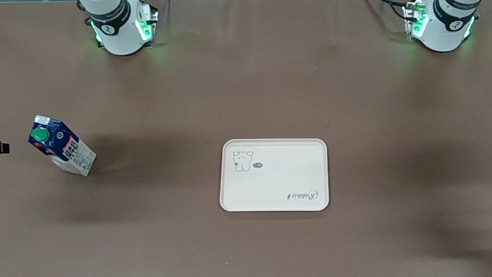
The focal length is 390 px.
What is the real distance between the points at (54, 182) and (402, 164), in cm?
101.4
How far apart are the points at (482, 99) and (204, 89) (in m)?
0.86
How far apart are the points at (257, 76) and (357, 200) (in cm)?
50.1
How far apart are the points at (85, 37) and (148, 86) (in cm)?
29.8
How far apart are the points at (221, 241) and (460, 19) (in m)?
0.94
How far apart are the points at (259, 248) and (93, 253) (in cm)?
45.3
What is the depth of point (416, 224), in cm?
106.7
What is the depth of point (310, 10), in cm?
131.8
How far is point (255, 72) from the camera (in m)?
1.24
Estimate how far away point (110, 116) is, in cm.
120.7
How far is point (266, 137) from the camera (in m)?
1.17
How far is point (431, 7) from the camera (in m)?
1.19
